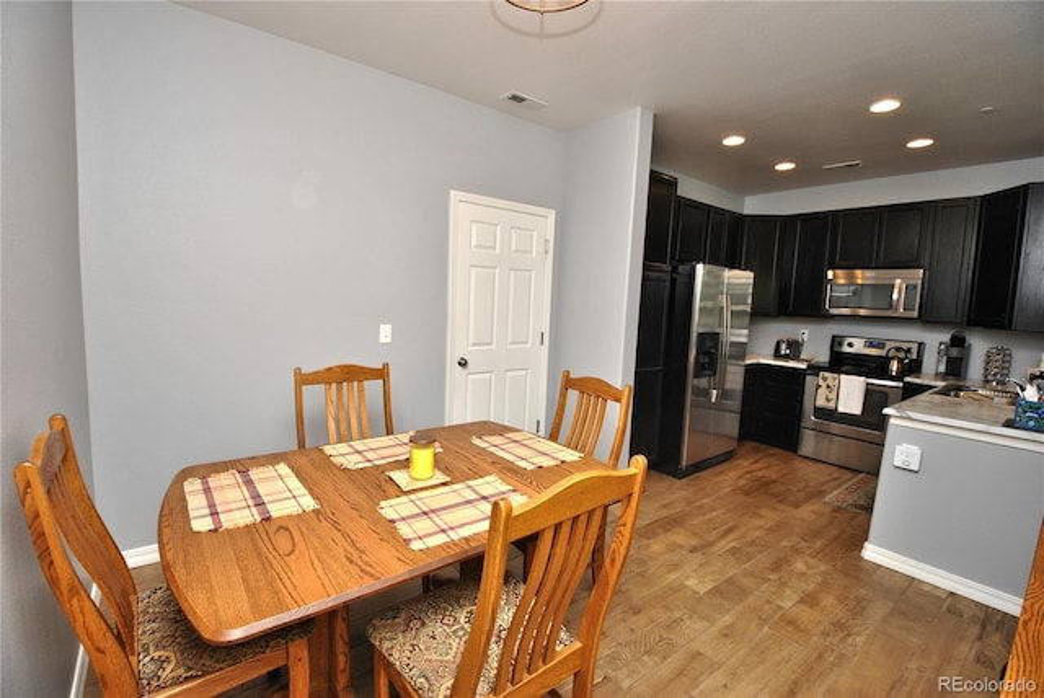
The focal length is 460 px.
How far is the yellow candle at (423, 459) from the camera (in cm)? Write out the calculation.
Opposite edges: (423, 431), (422, 480)
True span: about 16.8 cm
Span in pixels = sqrt((423 - 422)^2 + (480 - 431)^2) = 49 px
Distance from the camera = focal length * true span / span in pixels = 460 * 16.8 / 49 = 157.7 cm
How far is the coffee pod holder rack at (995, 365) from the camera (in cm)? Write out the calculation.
Opposite edges: (997, 345), (997, 385)
True span: about 32.5 cm
Span in pixels = 385 - 345 = 40 px
Distance from the camera = focal length * true span / span in pixels = 460 * 32.5 / 40 = 373.8 cm
